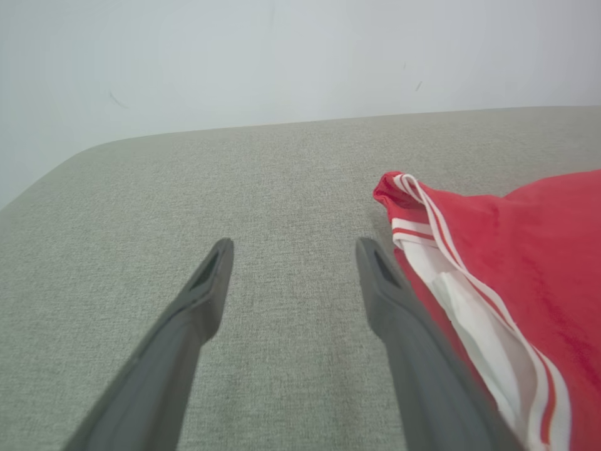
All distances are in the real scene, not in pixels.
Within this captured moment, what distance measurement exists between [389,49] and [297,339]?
0.58 metres

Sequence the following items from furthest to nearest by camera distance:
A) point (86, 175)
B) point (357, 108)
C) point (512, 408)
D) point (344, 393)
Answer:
point (357, 108)
point (86, 175)
point (344, 393)
point (512, 408)

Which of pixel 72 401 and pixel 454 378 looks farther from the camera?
pixel 72 401

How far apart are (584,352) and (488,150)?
0.23 m

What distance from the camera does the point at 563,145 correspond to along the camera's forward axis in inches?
12.40

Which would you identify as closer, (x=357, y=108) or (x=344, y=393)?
(x=344, y=393)

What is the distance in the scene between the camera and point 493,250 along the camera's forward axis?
182mm

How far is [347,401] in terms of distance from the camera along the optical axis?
14.9 centimetres

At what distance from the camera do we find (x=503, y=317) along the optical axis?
144 millimetres

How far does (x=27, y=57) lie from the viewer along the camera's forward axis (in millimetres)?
538

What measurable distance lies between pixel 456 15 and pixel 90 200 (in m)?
0.64

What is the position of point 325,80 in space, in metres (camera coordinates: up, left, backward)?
(0.279, -0.049, -0.594)

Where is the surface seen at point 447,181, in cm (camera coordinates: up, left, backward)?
(3.9, -12.9, -27.1)

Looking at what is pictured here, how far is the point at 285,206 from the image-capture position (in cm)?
25.8

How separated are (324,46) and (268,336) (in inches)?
21.83

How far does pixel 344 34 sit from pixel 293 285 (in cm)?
52.7

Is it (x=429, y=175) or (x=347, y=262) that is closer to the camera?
(x=347, y=262)

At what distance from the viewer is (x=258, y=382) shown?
0.514 ft

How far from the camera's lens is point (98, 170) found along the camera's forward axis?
1.202 feet

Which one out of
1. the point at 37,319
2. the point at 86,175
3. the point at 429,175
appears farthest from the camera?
the point at 86,175

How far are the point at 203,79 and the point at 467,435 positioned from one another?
0.66 m

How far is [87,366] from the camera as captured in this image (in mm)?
165

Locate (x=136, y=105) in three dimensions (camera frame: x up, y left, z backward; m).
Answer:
(0.241, 0.328, -0.602)
